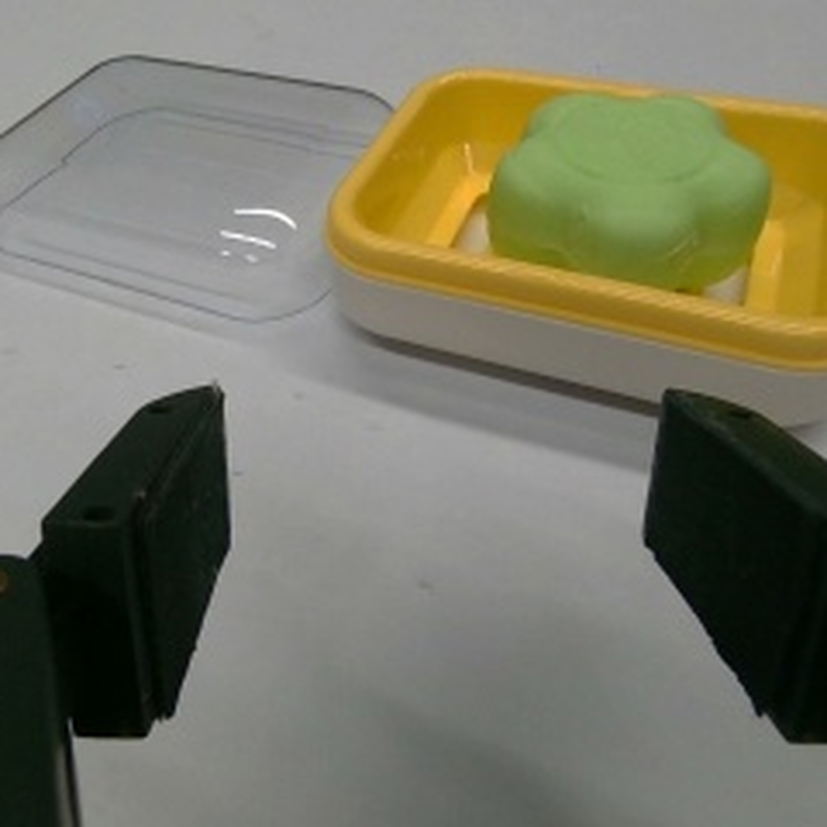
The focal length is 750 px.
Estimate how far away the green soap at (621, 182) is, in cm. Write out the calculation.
Real size: about 6.0 cm
Edge pixels: (503, 160), (763, 209)
Apparent size = sqrt((763 - 503)^2 + (209 - 160)^2) = 265 px
Depth = focal length * real size / apparent size = 750 * 6.0 / 265 = 17.0 cm
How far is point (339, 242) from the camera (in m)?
0.18
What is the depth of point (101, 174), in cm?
27.2
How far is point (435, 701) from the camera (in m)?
0.14
